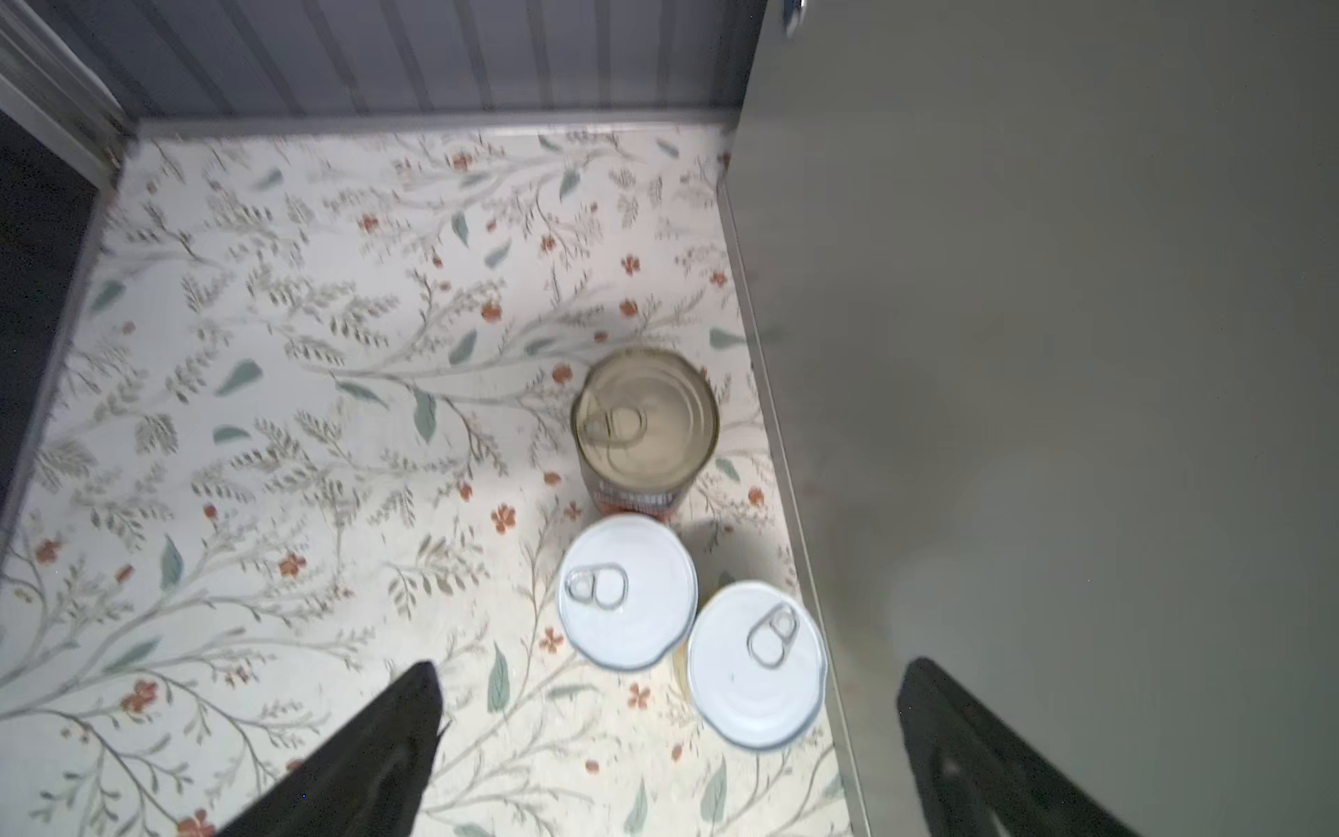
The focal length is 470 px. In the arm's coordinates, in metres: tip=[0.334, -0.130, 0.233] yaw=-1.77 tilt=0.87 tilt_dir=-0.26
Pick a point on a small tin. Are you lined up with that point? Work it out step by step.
Small tin: pixel (626, 590)
Spot straight below the gripper: (639, 658)
Offset right in the picture ≈ -0.007 m
Offset up in the picture ≈ 0.030 m
Picture right, in the arm's axes = (cos(yaw), sin(yaw)) = (cos(-1.77), sin(-1.77)) = (-0.198, -0.980)
Picture up, in the arm's axes = (-sin(yaw), cos(yaw)) = (0.980, -0.198)
Move = offset right × picture right + offset up × picture up = -0.007 × (-0.198, -0.980) + 0.030 × (0.980, -0.198) = (0.031, 0.001) m
Goal = tip + move = (0.334, -0.130) + (0.031, 0.001) = (0.365, -0.129) m
Distance to move = √(0.031² + 0.001²) = 0.031 m
Lined up (within 0.02 m)? 0.031 ≥ 0.02, so no
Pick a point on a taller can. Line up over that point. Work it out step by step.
Taller can: pixel (646, 420)
Spot straight below the gripper: (639, 658)
Offset right in the picture ≈ 0.000 m
Offset up in the picture ≈ 0.102 m
Picture right, in the arm's axes = (cos(yaw), sin(yaw)) = (cos(-1.77), sin(-1.77)) = (-0.198, -0.980)
Picture up, in the arm's axes = (-sin(yaw), cos(yaw)) = (0.980, -0.198)
Move = offset right × picture right + offset up × picture up = 0.000 × (-0.198, -0.980) + 0.102 × (0.980, -0.198) = (0.100, -0.020) m
Goal = tip + move = (0.334, -0.130) + (0.100, -0.020) = (0.434, -0.150) m
Distance to move = √(0.100² + (-0.020)²) = 0.102 m
Already lined up (within 0.02 m)? 0.102 ≥ 0.02, so no
